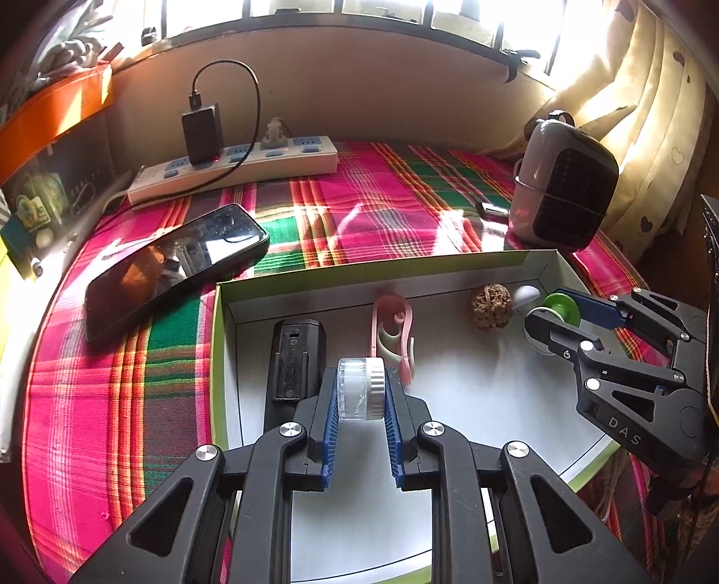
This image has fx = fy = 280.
[request] Can you tell how much farther the camera is from the white power strip at (x=234, y=173) than from the small grey heater at (x=564, y=189) (metres)?
[reply] Roughly 0.069 m farther from the camera.
[request] what is distance of the pink clip at (x=391, y=333) to the camera
I need it in metres.
[reply] Close to 0.141 m.
[request] Compute the depth of the surface at (x=305, y=328) in camera coordinates. I need it in metres.
[reply] The camera is 0.132 m from the surface at (x=305, y=328).
[request] Which object lies further away from the lens, the black block at (x=295, y=360) or the black phone at (x=175, y=265)?
[reply] It's the black phone.
[request] Would the white lid at (x=362, y=395) be more than 0.2 m from the camera in this shot? Write 1 for yes and 0 for no.
[reply] 0
[request] Which is nearest the camera out of the surface at (x=351, y=519) and the white knob at (x=527, y=294)?
[reply] The surface at (x=351, y=519) is closest.
[request] Is the surface at (x=435, y=374) at a shallower depth than the surface at (x=493, y=224)? Write 1 for yes and 0 for no.
[reply] 1
